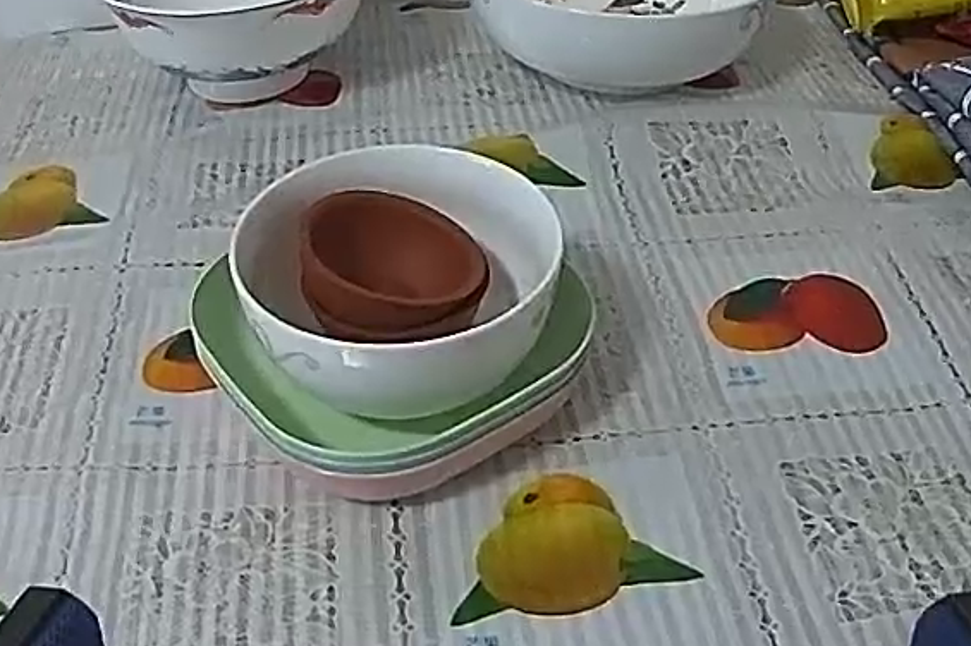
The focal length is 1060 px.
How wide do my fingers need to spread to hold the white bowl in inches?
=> Looks like 4.6 inches.
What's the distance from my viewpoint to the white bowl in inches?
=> The camera is 13.7 inches from the white bowl.
